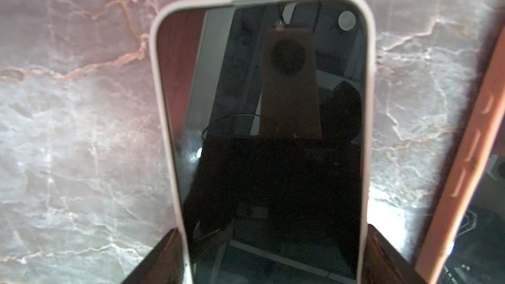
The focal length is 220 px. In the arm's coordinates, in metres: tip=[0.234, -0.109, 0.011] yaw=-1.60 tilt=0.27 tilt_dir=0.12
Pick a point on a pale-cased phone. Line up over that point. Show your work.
Pale-cased phone: pixel (264, 119)
Where the gripper would land: (271, 235)
Gap right in the picture ≈ -0.001 m
Gap up in the picture ≈ 0.049 m
Picture right, in the arm's axes = (cos(yaw), sin(yaw)) = (cos(-1.60), sin(-1.60)) = (-0.029, -1.000)
Picture up, in the arm's axes = (-sin(yaw), cos(yaw)) = (1.000, -0.029)
Move = gap right × picture right + gap up × picture up = -0.001 × (-0.029, -1.000) + 0.049 × (1.000, -0.029) = (0.049, 0.000) m
Target = tip + move = (0.234, -0.109) + (0.049, 0.000) = (0.283, -0.109) m
Distance to move = √(0.049² + 0.000²) = 0.049 m
Lined up before moving (within 0.02 m)? 0.049 ≥ 0.02, so no
